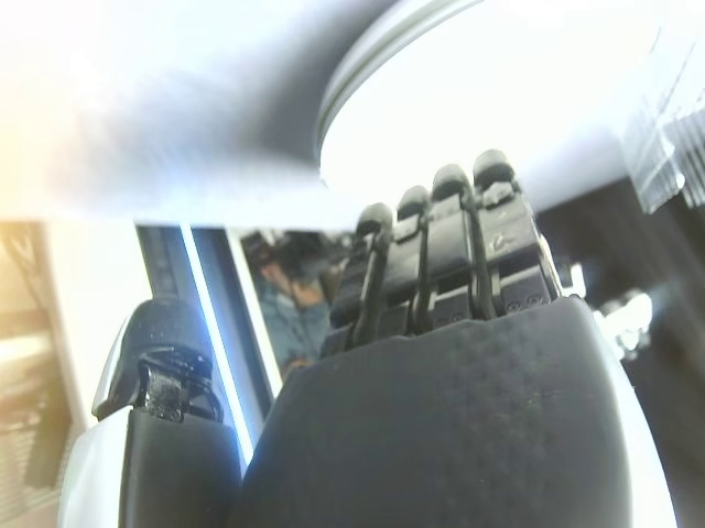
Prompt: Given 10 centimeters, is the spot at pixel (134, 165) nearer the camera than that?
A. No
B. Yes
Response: A. No

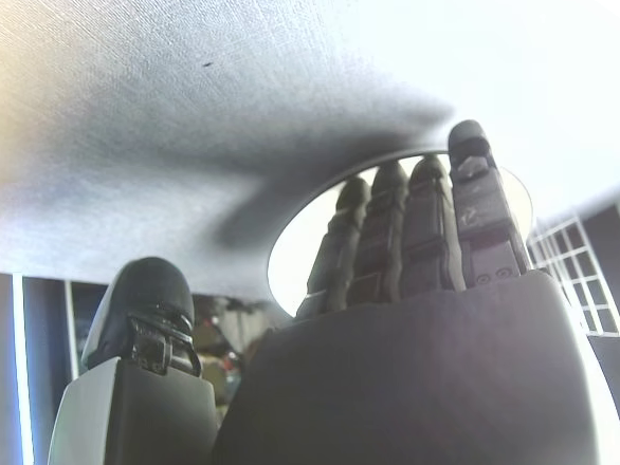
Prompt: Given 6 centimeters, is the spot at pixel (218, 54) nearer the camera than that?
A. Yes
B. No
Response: B. No

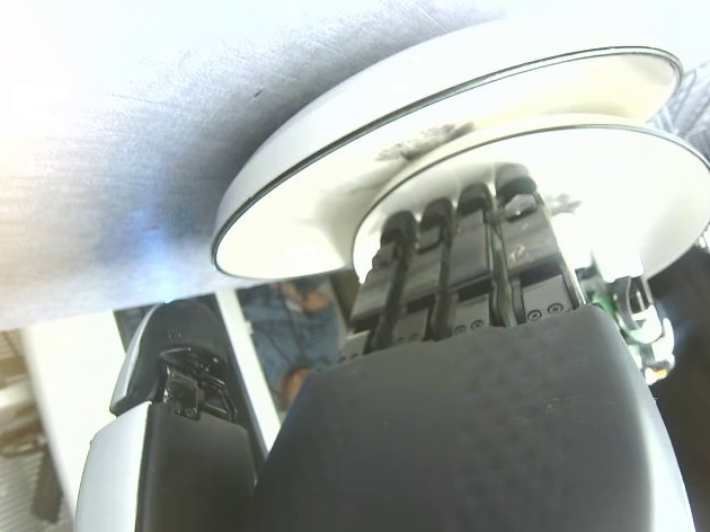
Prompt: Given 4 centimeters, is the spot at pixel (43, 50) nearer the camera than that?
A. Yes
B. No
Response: B. No

